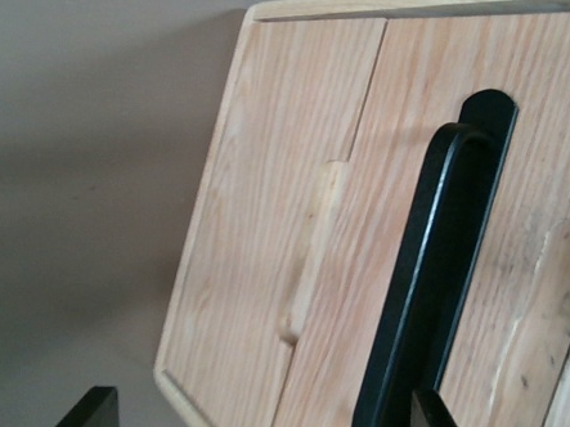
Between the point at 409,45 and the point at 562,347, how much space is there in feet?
0.569

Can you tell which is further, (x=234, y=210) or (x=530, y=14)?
(x=234, y=210)

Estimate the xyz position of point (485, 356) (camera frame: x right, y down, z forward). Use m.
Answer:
(0.092, 0.066, 0.225)

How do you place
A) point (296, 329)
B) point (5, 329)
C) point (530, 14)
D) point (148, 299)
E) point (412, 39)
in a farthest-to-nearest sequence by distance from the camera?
1. point (148, 299)
2. point (5, 329)
3. point (296, 329)
4. point (412, 39)
5. point (530, 14)

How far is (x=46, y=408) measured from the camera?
403mm

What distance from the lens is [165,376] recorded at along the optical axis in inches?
17.17

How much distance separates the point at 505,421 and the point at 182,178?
30.6 cm

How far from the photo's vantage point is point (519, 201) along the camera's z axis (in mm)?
222

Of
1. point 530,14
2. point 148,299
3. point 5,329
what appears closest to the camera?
point 530,14

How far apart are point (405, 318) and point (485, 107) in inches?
4.17

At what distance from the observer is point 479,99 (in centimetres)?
23.6

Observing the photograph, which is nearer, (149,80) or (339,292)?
(339,292)

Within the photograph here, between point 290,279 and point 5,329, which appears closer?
point 290,279

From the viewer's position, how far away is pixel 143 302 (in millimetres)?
433

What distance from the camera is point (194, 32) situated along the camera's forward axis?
40.4cm

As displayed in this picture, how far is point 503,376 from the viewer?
0.219 metres

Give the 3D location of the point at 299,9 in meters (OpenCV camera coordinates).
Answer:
(0.010, -0.149, 0.362)

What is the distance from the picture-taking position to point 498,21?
239mm

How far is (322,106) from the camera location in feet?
1.072

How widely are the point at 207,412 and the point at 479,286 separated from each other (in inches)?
9.50

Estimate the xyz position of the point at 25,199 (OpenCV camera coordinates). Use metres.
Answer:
(-0.184, -0.010, 0.358)

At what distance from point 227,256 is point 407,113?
0.185m

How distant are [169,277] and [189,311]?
41 mm
